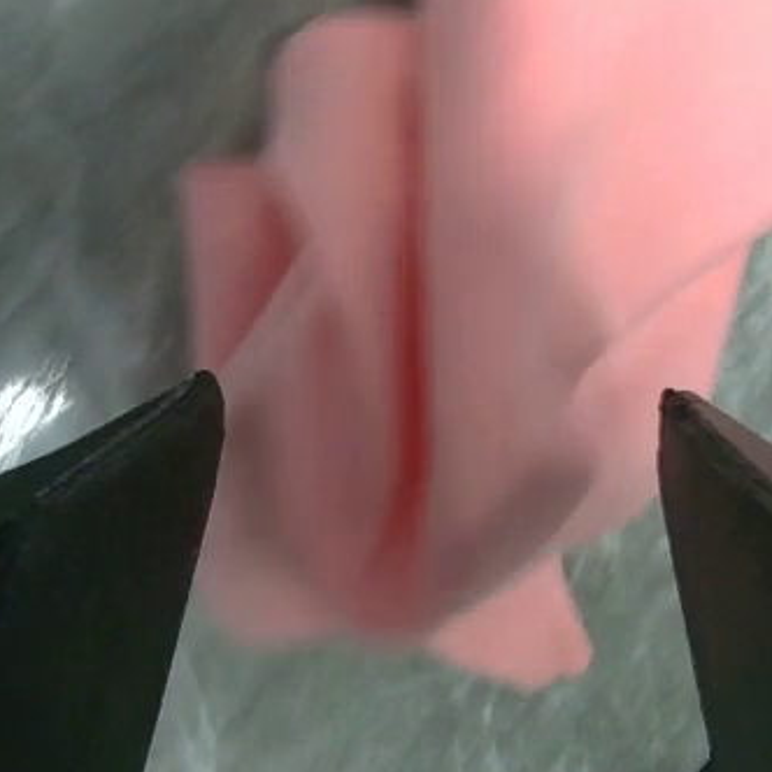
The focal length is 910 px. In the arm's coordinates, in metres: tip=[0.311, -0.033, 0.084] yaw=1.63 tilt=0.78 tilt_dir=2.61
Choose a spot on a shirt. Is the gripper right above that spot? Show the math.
Shirt: pixel (663, 38)
Spot straight below the gripper: (376, 360)
Gap right in the image ≈ 0.055 m
Gap up in the image ≈ 0.059 m
Image right, in the arm's axes = (cos(yaw), sin(yaw)) = (cos(1.63), sin(1.63)) = (-0.059, 0.998)
Image up, in the arm's axes = (-sin(yaw), cos(yaw)) = (-0.998, -0.059)
Move = gap right × image right + gap up × image up = 0.055 × (-0.059, 0.998) + 0.059 × (-0.998, -0.059) = (-0.062, 0.051) m
New position = tip + move = (0.311, -0.033) + (-0.062, 0.051) = (0.249, 0.018) m
Length of the move = √((-0.062)² + 0.051²) = 0.080 m
Lined up (within 0.02 m)? 0.080 ≥ 0.02, so no
